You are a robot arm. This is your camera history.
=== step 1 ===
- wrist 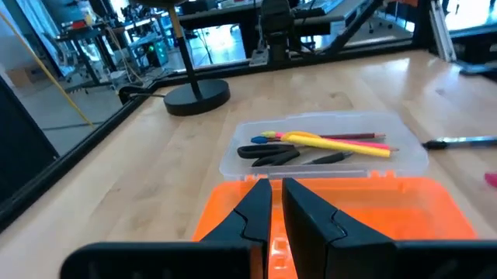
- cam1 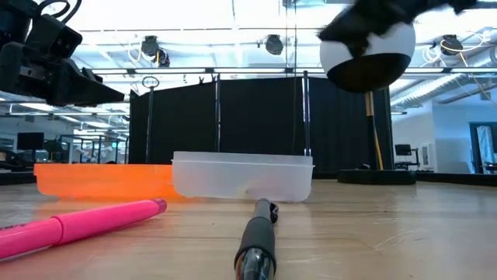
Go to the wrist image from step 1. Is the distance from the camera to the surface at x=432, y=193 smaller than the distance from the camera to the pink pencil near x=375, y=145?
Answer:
yes
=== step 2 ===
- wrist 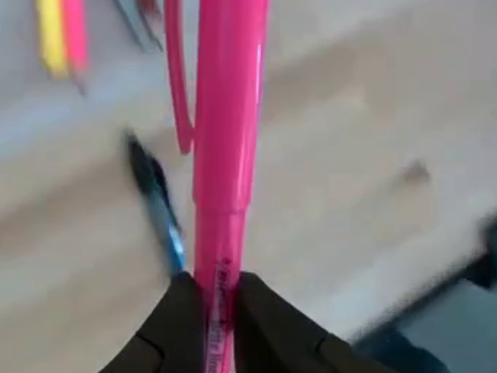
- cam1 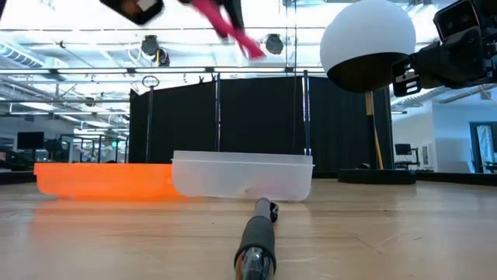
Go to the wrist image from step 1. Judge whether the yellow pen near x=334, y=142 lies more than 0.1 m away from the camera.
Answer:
yes
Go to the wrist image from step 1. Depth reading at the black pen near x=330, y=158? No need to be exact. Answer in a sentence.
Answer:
The camera is separated from the black pen near x=330, y=158 by 0.30 m.
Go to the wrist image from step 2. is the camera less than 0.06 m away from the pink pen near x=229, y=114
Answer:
no
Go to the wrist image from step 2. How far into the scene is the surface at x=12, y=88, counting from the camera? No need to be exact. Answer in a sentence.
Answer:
The picture puts the surface at x=12, y=88 at a depth of 0.18 m.
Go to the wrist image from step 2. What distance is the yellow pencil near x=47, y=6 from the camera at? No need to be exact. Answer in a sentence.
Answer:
Along the camera's viewing axis, the yellow pencil near x=47, y=6 is 0.17 m out.
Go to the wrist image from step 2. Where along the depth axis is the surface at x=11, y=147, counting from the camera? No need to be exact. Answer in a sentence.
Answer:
The camera's distance to the surface at x=11, y=147 comes out to 0.19 m.
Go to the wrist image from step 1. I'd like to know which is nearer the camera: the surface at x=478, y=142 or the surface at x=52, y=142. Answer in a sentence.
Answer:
Of the surface at x=478, y=142 and the surface at x=52, y=142, the lower depth value goes to the surface at x=478, y=142.
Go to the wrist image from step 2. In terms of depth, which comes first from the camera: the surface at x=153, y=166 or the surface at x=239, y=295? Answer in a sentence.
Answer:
When the surface at x=153, y=166 and the surface at x=239, y=295 are compared by distance to the camera, the closer is the surface at x=239, y=295.
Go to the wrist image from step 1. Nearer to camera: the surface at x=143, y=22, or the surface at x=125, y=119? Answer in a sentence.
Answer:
In the depth comparison of the surface at x=143, y=22 and the surface at x=125, y=119, the closer one is the surface at x=125, y=119.
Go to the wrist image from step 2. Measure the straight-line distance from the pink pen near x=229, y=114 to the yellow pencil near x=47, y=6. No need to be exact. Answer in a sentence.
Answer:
As the crow flies, the pink pen near x=229, y=114 to the yellow pencil near x=47, y=6 is 0.14 m.
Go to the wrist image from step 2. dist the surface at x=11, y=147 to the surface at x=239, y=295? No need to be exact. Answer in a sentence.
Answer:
In the real scene, the surface at x=11, y=147 and the surface at x=239, y=295 are separated by 0.14 m, point to point.
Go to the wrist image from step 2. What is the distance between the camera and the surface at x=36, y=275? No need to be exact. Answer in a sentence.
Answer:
In camera coordinates, the surface at x=36, y=275 has a depth of 0.21 m.
